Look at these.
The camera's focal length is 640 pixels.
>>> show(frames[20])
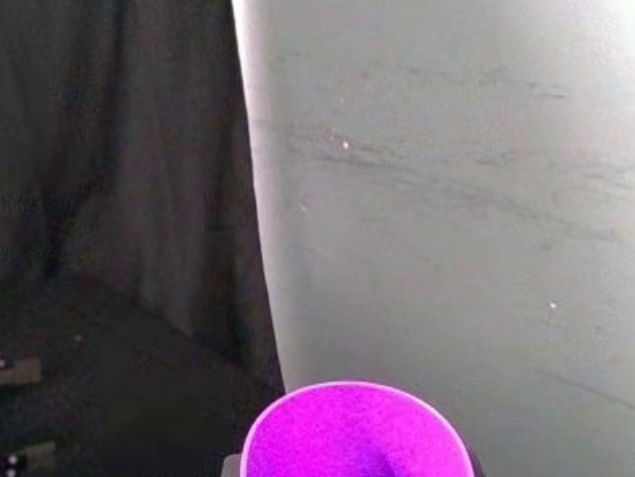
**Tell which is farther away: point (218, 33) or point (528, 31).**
Point (218, 33)

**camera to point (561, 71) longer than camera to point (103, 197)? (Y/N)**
N

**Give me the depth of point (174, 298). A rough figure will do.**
1.01 m

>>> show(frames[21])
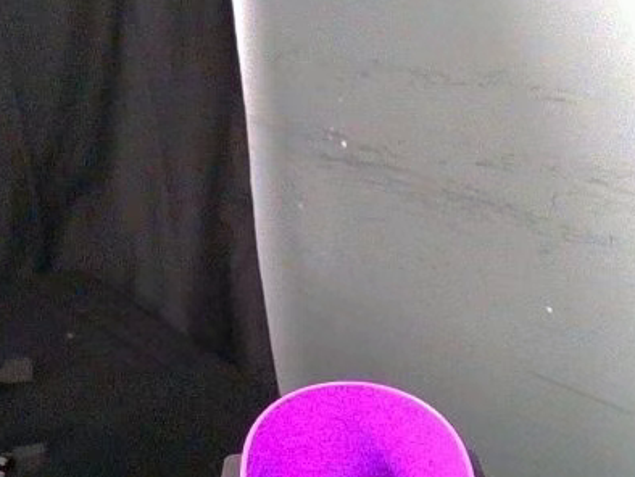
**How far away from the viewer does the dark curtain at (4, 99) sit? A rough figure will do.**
0.79 m

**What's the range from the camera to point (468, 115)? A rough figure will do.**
0.73 m

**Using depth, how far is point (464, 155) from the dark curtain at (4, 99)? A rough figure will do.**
0.58 m

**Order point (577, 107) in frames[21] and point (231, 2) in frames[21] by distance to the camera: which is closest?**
Point (577, 107) in frames[21]

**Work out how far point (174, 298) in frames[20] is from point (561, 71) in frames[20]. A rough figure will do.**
0.65 m

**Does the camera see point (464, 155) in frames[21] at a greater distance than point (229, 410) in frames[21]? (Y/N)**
Y

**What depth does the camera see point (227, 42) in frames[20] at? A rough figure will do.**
0.87 m

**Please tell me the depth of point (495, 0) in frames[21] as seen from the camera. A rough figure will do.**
0.67 m

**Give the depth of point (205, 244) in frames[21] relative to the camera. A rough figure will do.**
0.97 m

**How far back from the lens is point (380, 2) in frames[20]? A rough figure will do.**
0.78 m

